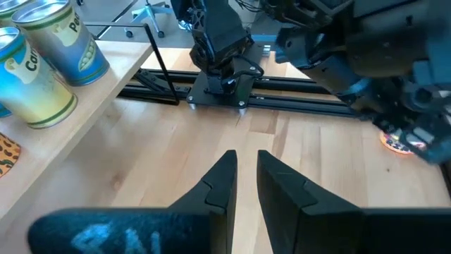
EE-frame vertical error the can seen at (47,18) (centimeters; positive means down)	-8
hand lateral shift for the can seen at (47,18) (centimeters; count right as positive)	-23
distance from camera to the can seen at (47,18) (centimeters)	27
